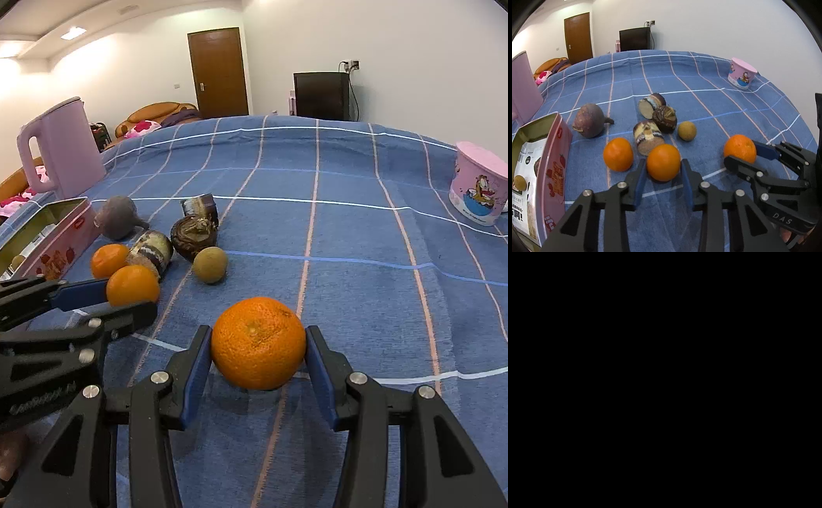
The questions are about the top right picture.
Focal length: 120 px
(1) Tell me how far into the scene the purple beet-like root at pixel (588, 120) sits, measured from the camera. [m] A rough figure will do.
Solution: 0.13 m.
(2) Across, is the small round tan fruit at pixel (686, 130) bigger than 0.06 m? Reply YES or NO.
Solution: NO.
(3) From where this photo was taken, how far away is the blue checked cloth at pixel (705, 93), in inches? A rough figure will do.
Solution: 10 in.
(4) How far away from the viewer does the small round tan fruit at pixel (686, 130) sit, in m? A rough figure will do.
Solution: 0.15 m.
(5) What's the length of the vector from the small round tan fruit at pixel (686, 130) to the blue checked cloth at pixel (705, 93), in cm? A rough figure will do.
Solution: 16 cm.
